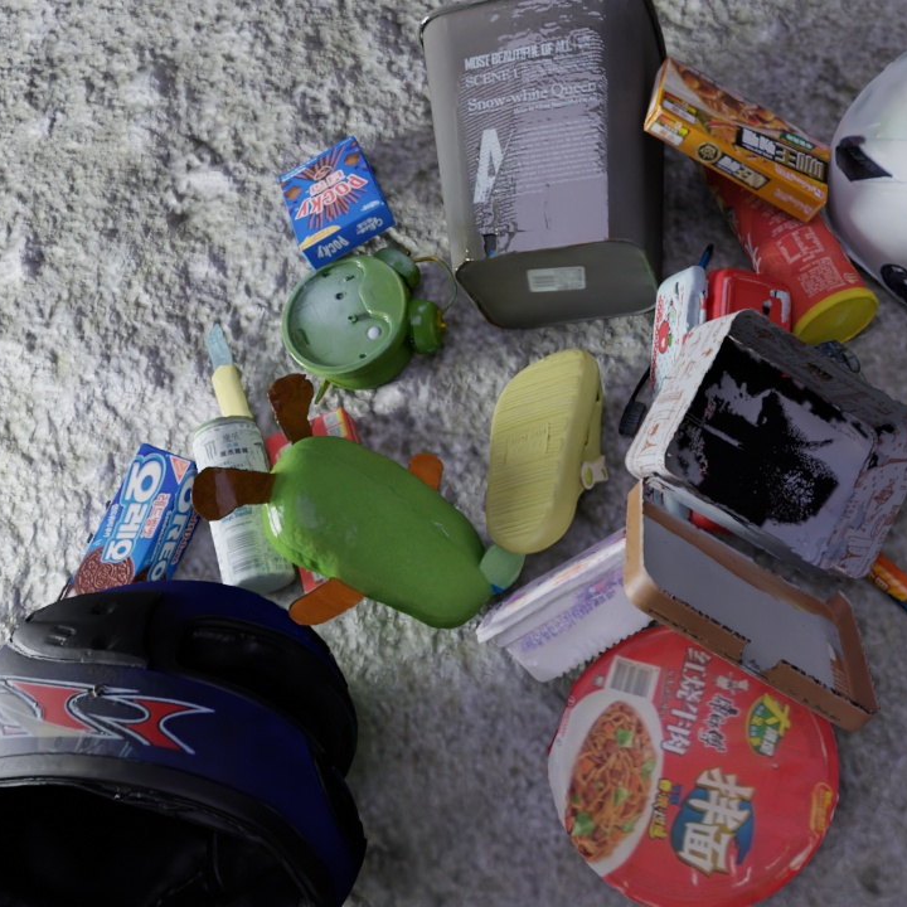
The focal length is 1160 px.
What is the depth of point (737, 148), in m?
0.884
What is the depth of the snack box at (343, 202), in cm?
105.8
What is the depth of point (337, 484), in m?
0.850
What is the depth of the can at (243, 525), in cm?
97.0
